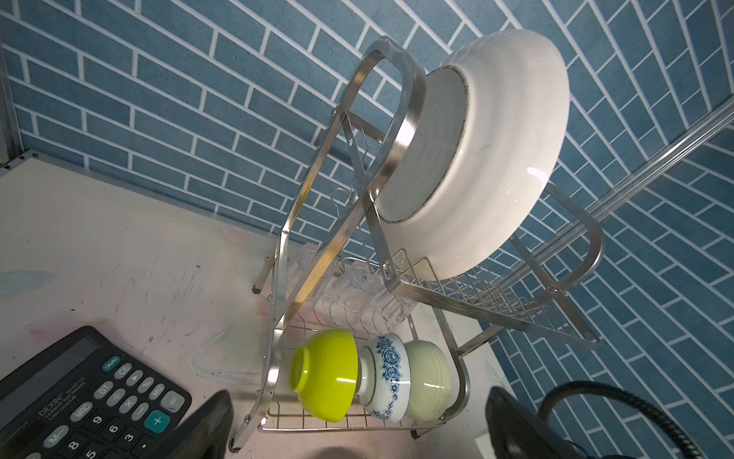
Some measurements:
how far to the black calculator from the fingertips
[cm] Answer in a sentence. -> Distance is 33.7 cm.
